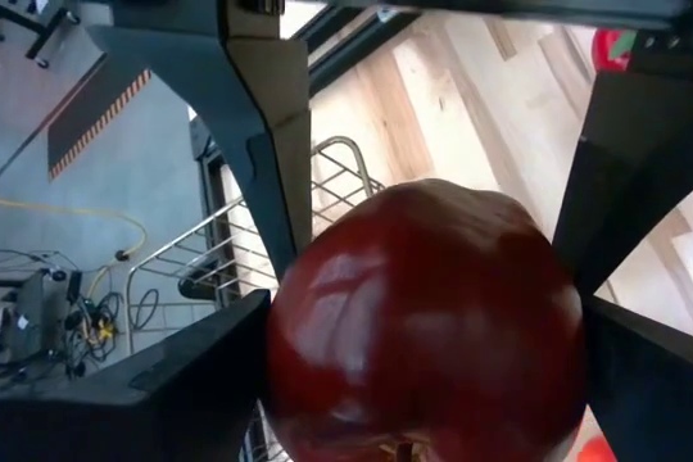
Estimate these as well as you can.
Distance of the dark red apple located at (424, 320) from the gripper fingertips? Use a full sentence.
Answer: The distance from the fingertips to the dark red apple located at (424, 320) is 0.039m.
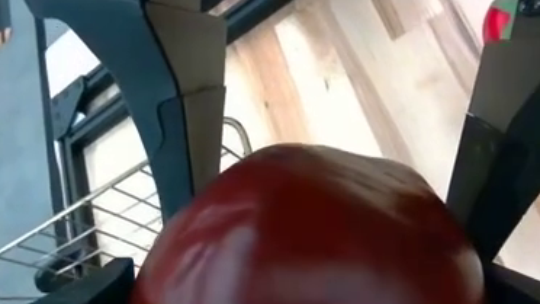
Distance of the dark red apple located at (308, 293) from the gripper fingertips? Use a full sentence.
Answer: The distance from the fingertips to the dark red apple located at (308, 293) is 0.037m.
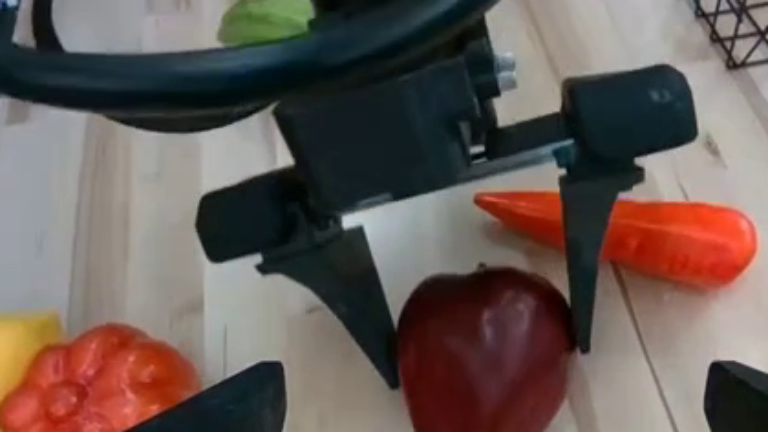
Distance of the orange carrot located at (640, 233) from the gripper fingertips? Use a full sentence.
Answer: The distance from the fingertips to the orange carrot located at (640, 233) is 0.211m.
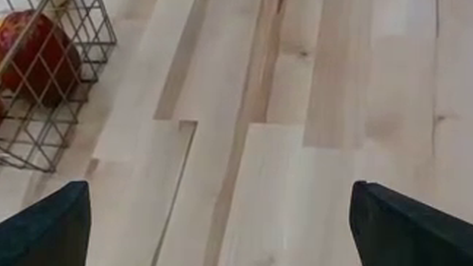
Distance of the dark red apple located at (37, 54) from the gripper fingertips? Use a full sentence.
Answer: The distance from the fingertips to the dark red apple located at (37, 54) is 0.333m.
